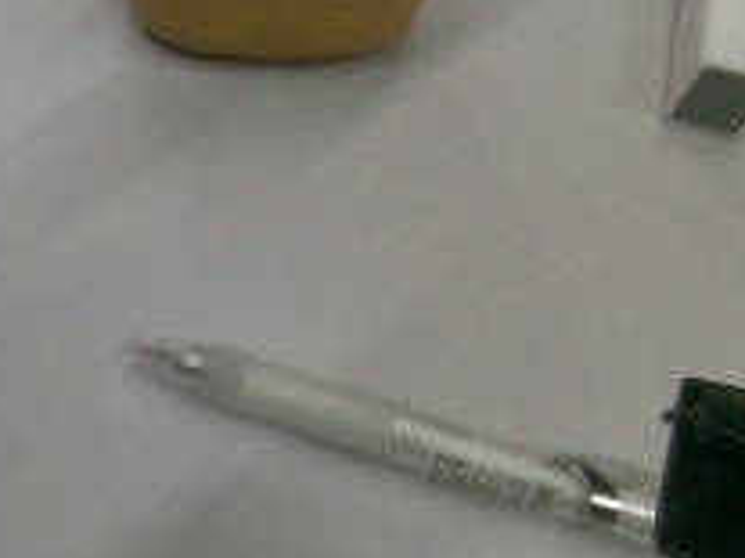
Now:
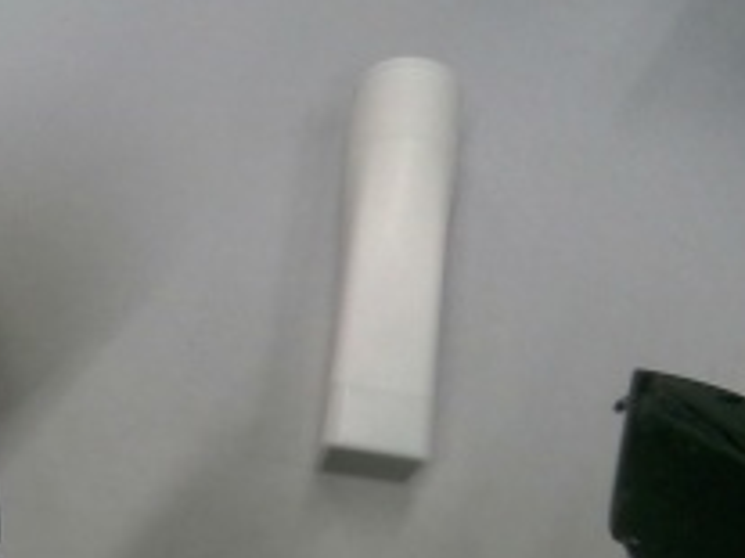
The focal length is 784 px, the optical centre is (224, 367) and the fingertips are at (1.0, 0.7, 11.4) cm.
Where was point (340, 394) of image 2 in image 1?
[707, 38]
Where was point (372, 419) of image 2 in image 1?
[736, 52]
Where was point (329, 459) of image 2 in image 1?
[691, 91]
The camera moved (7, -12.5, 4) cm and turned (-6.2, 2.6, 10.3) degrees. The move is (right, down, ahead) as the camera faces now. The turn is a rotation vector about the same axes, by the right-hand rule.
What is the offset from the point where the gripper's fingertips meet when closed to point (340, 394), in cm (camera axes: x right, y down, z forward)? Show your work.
Match in image 1: (707, 38)
Lens distortion: small
With the camera's turn undone = (707, 38) rotated by (6.2, -2.6, -10.3) degrees = (610, -139)
Parallax in y = -139 - 394 = -533 px
Pixels from centre = -139 - 367 = -506 px
Depth = (focal length · move down - pixels from centre · move ahead) / parallax = (784 · (-12.5) - (-506) · 4) / (-533) = (-9800 - (-2024)) / (-533) = -7776 / (-533) = 14.6 cm
Right of the camera = (x - centre x) · depth / focal length = (340 - 224) · 14.6 / 784 = 2.2 cm
Down from the camera = (y - centre y) · depth / focal length = (394 - 367) · 14.6 / 784 = 0.5 cm
From the fingertips = (right, down, depth) - fingertips = (2.2, 0.5, 14.6) - (1.0, 0.7, 11.4) = (1.2, -0.2, 3.2) cm
Between the fingers? no
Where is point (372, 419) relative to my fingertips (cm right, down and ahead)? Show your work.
Match in image 1: (736, 52)
Lens distortion: small
With the camera's turn undone = (736, 52) rotated by (6.2, -2.6, -10.3) degrees = (641, -129)
Parallax in y = -129 - 419 = -548 px
Pixels from centre = -129 - 367 = -496 px
Depth = (focal length · move down - pixels from centre · move ahead) / parallax = (784 · (-12.5) - (-496) · 4) / (-548) = (-9800 - (-1984)) / (-548) = -7816 / (-548) = 14.3 cm
Right of the camera = (x - centre x) · depth / focal length = (372 - 224) · 14.3 / 784 = 2.7 cm
Down from the camera = (y - centre y) · depth / focal length = (419 - 367) · 14.3 / 784 = 0.9 cm
From the fingertips = (right, down, depth) - fingertips = (2.7, 0.9, 14.3) - (1.0, 0.7, 11.4) = (1.7, 0.2, 2.9) cm
Between the fingers? no
